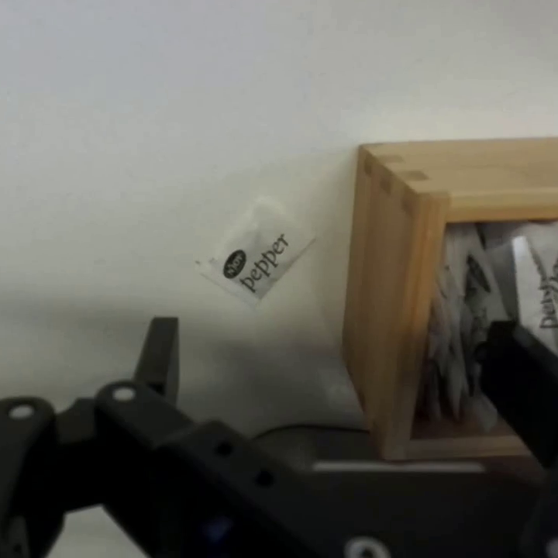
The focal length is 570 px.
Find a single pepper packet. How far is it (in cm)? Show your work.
Location: (256, 259)
Edges: (224, 286), (290, 215)
Span in the image = sqrt((290 - 224)^2 + (286 - 215)^2) = 97 px
Real span ≈ 3.8 cm
Depth = focal length * real span / span in the image = 570 * 3.8 / 97 = 22.3 cm
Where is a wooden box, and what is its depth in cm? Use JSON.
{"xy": [389, 294], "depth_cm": 16.8}
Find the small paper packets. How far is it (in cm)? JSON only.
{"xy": [551, 287], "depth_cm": 14.1}
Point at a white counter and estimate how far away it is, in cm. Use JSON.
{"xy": [32, 116], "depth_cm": 19.0}
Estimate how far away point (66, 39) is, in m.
0.18
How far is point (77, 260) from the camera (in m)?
0.21
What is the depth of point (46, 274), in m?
0.22
